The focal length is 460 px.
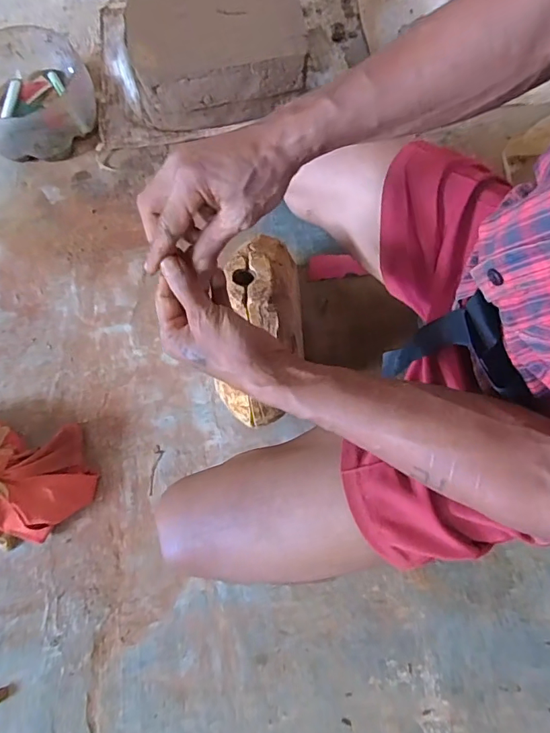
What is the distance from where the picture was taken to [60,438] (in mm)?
719

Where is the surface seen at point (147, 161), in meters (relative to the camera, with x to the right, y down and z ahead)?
(-0.245, -0.401, 0.884)

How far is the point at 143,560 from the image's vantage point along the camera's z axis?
69.1cm

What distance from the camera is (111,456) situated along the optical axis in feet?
2.41

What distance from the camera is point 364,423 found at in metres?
0.35

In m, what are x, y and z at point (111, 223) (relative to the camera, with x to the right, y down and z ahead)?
(-0.300, -0.268, 0.853)

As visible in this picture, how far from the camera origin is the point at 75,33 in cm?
101.0

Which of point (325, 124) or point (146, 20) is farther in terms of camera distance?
point (146, 20)

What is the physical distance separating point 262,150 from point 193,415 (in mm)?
490

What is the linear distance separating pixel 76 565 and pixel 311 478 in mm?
434

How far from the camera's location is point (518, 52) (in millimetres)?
310

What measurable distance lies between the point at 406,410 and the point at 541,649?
0.52 meters

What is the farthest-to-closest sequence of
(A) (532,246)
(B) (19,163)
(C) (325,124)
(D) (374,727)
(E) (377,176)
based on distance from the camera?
(B) (19,163), (D) (374,727), (E) (377,176), (C) (325,124), (A) (532,246)

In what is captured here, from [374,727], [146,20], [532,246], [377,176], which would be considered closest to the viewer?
[532,246]

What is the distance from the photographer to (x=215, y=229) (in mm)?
376

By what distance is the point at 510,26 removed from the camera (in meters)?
0.30

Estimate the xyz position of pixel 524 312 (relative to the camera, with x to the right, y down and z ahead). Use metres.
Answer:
(0.157, -0.035, 0.281)

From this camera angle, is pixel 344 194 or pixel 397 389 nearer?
pixel 397 389

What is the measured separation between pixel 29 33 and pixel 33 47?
0.03 m

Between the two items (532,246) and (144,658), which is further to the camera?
(144,658)

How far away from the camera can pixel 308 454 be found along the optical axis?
0.48 m

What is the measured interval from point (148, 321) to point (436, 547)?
0.57 metres

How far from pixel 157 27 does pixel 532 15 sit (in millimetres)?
703
